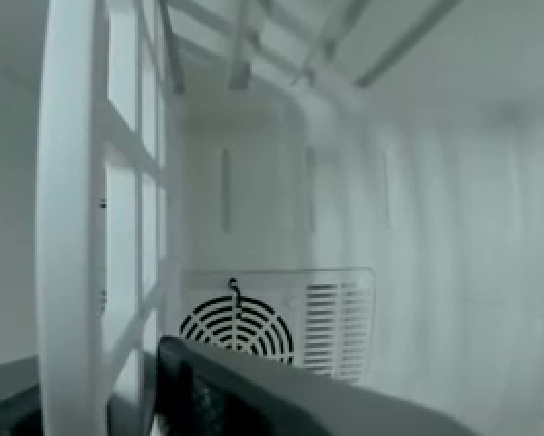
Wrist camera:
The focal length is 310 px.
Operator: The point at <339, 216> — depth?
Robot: 22.5 centimeters
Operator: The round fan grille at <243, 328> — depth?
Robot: 20.5 centimeters
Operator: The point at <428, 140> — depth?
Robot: 23.9 centimeters
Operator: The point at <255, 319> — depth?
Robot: 20.8 centimeters
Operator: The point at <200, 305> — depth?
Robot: 19.8 centimeters
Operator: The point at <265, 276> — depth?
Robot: 21.0 centimeters
